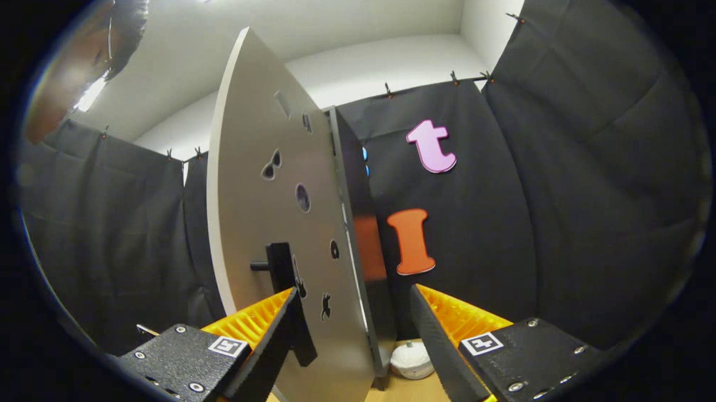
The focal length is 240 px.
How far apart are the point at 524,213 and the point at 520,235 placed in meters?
0.101

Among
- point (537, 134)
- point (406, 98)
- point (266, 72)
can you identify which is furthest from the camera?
point (406, 98)

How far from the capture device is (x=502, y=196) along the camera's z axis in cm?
76.0

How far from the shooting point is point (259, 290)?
174mm

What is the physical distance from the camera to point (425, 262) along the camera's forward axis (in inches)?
31.35

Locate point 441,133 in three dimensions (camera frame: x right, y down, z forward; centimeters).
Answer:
(34.9, -31.2, 85.9)

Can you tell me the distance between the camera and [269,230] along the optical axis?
0.219m

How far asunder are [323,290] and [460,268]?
2.118 feet

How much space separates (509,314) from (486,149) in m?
0.780

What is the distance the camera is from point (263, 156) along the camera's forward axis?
234mm

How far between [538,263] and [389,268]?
61.1 cm

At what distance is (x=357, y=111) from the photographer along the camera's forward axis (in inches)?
38.50

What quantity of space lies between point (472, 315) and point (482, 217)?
2.596 feet

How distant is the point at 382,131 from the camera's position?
3.009 feet

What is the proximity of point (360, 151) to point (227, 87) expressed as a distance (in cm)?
60.3

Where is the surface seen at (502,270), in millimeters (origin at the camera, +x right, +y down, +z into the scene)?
(550, 314, 712)

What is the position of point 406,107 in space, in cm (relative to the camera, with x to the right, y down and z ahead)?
(21.8, -46.9, 92.4)

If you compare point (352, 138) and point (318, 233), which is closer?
point (318, 233)

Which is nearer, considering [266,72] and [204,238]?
[266,72]

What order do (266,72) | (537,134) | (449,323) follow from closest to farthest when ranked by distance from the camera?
(449,323) < (266,72) < (537,134)

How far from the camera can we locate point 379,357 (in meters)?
0.402

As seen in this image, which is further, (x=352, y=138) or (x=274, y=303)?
(x=352, y=138)

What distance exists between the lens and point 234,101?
0.618ft
